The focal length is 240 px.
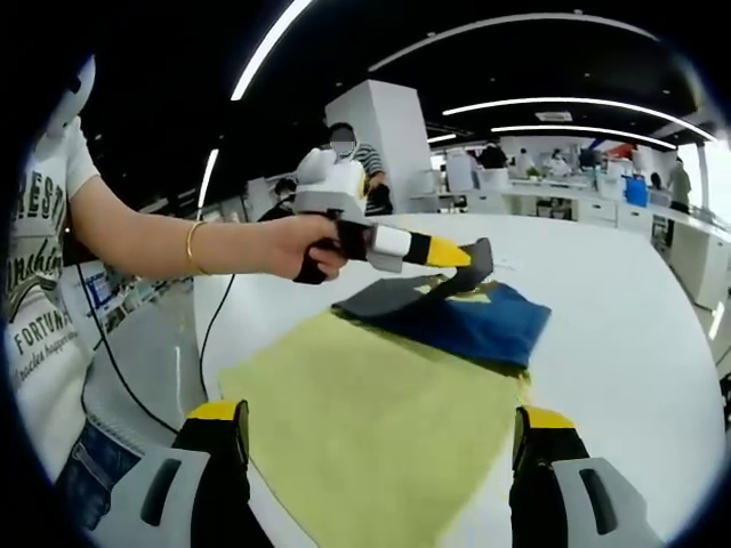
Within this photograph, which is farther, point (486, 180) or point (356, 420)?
point (486, 180)

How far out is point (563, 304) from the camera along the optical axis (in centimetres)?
29.4

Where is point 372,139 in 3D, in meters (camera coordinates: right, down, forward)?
(-0.070, -2.027, 2.721)

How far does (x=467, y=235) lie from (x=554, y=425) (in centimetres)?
72.8

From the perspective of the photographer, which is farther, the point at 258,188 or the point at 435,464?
the point at 258,188

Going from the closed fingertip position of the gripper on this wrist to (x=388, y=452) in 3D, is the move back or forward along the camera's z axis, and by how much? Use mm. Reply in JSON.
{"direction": "forward", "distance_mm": 49}

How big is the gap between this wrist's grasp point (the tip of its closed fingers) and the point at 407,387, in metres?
0.12

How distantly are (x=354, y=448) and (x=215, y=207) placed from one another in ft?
18.59

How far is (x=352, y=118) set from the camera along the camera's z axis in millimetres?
2749

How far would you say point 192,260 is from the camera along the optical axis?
0.639 ft

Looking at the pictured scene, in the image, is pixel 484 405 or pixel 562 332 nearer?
pixel 484 405

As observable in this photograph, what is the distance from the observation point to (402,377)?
0.26m

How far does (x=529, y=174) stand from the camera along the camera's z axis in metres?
3.98

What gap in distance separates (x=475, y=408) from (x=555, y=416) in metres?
0.13

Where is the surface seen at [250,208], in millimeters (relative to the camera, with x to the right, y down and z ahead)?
(-2826, -1899, 4598)

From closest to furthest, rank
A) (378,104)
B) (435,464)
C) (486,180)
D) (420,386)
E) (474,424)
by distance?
1. (435,464)
2. (474,424)
3. (420,386)
4. (486,180)
5. (378,104)

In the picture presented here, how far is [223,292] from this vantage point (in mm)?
740

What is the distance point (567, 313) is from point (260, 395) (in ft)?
1.43

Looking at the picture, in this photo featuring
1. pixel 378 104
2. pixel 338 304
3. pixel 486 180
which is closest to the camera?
pixel 338 304

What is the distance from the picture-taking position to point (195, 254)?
0.19 meters

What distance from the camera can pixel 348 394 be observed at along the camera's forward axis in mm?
249

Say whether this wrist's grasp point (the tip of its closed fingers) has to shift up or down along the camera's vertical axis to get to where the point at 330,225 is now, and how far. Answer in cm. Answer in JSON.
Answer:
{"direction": "up", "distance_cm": 11.8}

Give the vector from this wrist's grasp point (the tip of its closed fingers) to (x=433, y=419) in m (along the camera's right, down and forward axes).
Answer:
(0.040, 0.060, 0.070)

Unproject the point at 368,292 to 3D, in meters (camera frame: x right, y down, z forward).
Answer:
(-0.019, -0.002, 0.459)

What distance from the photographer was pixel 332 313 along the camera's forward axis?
422mm

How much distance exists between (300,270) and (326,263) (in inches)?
1.02

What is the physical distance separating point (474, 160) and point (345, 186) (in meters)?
2.63
